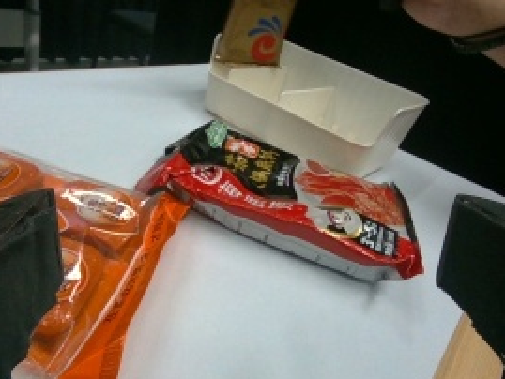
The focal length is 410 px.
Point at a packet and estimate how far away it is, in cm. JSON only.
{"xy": [261, 15], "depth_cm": 47.9}
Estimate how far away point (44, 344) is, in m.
0.183
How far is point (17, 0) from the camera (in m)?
1.939
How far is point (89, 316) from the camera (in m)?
0.199
